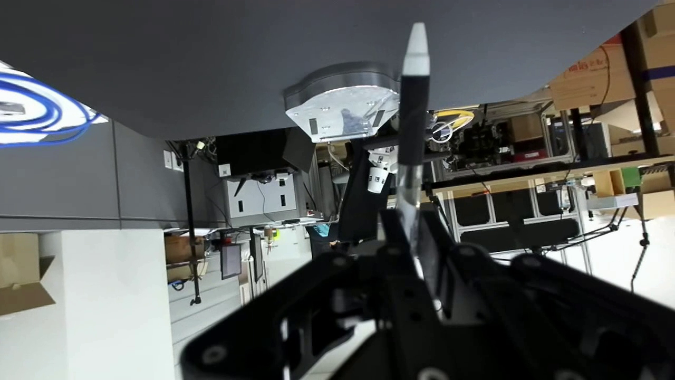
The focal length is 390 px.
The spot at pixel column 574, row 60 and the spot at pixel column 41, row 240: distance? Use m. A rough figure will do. 2.17 meters or so.
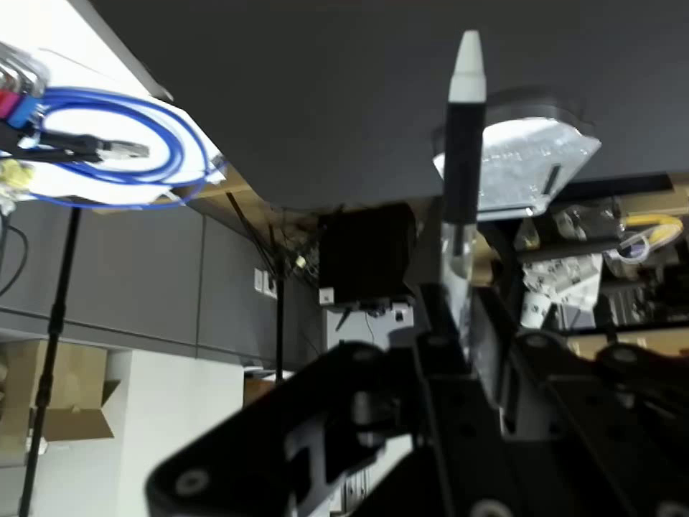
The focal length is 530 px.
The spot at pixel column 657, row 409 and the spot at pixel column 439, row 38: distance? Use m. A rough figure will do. 0.42 meters or so.
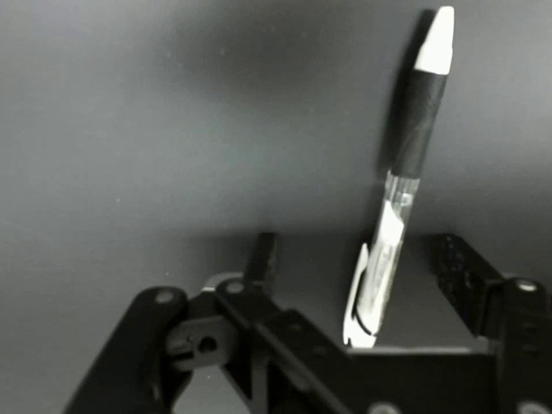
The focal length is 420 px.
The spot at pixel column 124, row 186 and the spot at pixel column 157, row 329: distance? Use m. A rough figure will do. 0.07 meters or so.
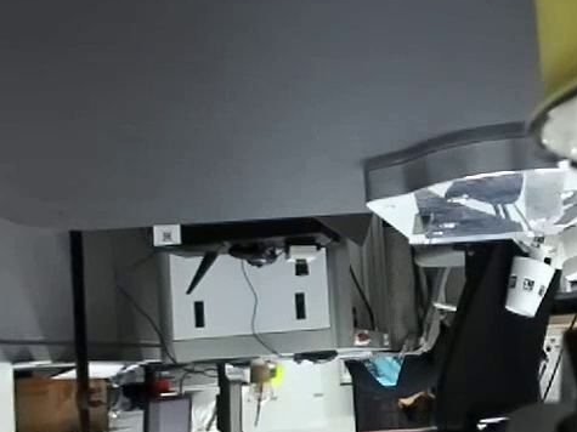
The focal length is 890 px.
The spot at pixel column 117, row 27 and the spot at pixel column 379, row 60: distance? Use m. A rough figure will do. 0.10 meters or so.
